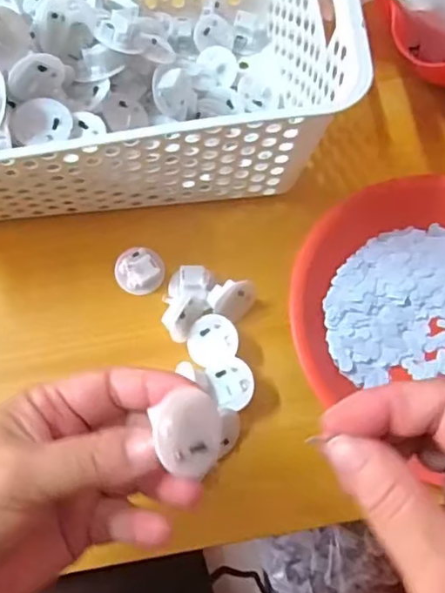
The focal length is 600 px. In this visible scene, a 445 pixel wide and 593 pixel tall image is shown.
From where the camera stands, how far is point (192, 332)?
37.4 cm

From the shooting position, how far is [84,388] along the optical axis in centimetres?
25.6

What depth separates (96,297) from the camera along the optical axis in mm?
394

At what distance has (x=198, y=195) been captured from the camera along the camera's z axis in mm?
405

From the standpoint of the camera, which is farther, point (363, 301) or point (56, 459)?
point (363, 301)

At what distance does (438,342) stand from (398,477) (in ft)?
0.698

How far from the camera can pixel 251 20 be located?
1.497 feet

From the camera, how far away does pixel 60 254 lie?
398 millimetres

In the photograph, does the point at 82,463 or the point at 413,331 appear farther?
the point at 413,331

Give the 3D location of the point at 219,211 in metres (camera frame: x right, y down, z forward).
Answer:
(-0.003, -0.060, 0.422)

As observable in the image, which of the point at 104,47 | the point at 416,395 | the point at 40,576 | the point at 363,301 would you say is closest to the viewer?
the point at 416,395

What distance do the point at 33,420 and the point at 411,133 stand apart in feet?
1.150

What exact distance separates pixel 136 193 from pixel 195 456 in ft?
0.688

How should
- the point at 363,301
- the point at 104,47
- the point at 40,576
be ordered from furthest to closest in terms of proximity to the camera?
the point at 363,301
the point at 104,47
the point at 40,576

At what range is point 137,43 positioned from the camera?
1.194 ft

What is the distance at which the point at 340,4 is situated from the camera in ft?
1.156

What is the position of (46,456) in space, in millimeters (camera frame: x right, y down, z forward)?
(-65, 59, 216)

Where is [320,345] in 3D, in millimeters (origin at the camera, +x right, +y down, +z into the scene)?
(60, 30, 379)

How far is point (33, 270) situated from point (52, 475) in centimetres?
20.7

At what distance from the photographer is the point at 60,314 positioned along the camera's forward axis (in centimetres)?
38.7

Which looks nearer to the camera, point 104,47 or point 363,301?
point 104,47

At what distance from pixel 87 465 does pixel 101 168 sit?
0.184 meters

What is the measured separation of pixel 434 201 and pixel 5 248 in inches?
11.52
